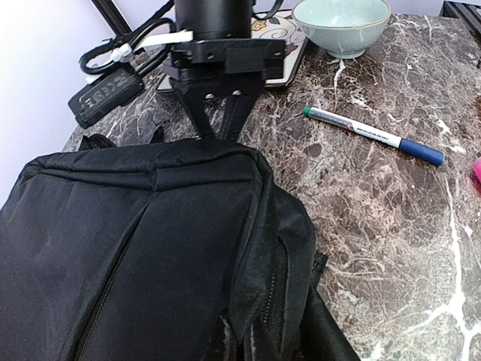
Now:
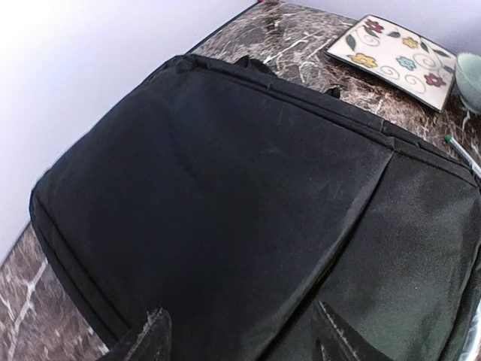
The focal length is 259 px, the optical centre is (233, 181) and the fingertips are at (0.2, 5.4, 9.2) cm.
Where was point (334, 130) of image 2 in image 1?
[97, 195]
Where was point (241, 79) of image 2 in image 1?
[59, 169]
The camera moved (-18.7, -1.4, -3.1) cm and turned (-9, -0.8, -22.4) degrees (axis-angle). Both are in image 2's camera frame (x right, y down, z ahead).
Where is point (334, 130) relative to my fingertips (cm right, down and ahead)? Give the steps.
Same point in image 1: (97, 195)
Lens distortion: too large to triangulate
Depth ≈ 21.8 cm
Right of the camera ≈ 9.0 cm
Down from the camera ≈ -4.6 cm
From the fingertips = (right, down, depth) − fingertips = (9.0, -4.6, 21.8) − (0.2, 5.4, 9.2) = (8.8, -10.0, 12.6) cm
Between the fingers? no
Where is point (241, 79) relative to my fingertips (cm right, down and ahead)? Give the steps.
Same point in image 1: (59, 169)
Lens distortion: too large to triangulate
Depth ≈ 27.6 cm
Right of the camera ≈ 0.9 cm
Down from the camera ≈ -11.5 cm
From the fingertips = (right, down, depth) − fingertips = (0.9, -11.5, 27.6) − (0.2, 5.4, 9.2) = (0.7, -16.9, 18.4) cm
Between the fingers? no
